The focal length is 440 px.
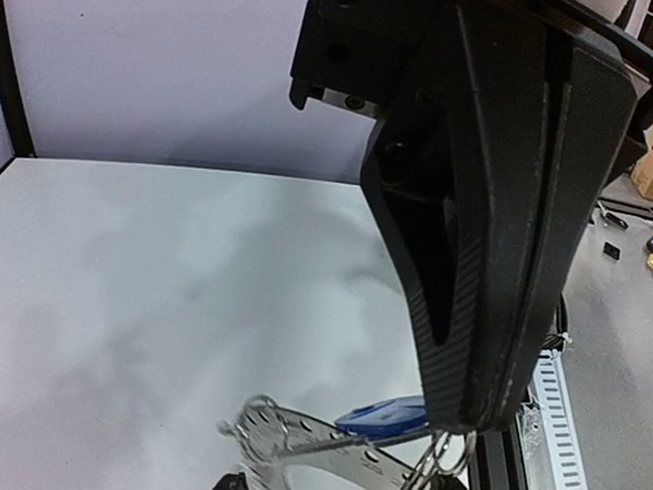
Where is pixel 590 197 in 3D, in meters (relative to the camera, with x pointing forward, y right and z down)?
(0.071, 0.048, -0.009)

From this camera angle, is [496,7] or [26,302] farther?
[26,302]

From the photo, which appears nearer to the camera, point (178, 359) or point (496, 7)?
point (496, 7)

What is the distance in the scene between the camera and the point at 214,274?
0.495 metres

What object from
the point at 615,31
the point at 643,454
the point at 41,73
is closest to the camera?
the point at 615,31

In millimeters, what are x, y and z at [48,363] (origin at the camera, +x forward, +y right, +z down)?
(378, -284, 118)

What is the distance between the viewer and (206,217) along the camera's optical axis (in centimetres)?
56.8

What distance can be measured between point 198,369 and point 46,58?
0.565m

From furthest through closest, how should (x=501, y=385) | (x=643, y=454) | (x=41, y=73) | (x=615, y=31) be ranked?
(x=41, y=73)
(x=643, y=454)
(x=615, y=31)
(x=501, y=385)

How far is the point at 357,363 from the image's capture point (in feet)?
1.412

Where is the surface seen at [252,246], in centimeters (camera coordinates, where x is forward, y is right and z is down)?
(53.9, -9.1, 0.1)

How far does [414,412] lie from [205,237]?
472 mm

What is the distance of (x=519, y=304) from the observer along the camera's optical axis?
68mm

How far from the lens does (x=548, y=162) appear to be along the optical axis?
0.070m

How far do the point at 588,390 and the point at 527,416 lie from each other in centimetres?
9.5

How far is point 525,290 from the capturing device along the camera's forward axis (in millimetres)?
68

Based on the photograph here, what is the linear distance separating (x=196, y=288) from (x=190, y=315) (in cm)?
3.9

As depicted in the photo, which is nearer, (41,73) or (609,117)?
(609,117)

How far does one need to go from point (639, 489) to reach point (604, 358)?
17.2cm

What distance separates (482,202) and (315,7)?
57mm

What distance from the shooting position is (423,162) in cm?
10.3

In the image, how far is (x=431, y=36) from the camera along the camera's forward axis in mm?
79

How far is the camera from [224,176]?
0.642m
